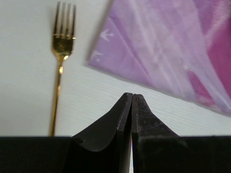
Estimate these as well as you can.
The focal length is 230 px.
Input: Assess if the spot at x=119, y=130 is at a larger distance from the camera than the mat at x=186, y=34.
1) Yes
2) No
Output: 2
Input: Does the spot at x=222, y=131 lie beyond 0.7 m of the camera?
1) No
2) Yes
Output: 1
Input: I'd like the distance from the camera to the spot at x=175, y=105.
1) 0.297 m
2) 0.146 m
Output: 1
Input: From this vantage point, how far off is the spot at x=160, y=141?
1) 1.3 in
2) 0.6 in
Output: 1
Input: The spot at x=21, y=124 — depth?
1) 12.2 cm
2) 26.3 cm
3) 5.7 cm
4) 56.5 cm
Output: 2
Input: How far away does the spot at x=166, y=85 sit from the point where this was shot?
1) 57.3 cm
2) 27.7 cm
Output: 2
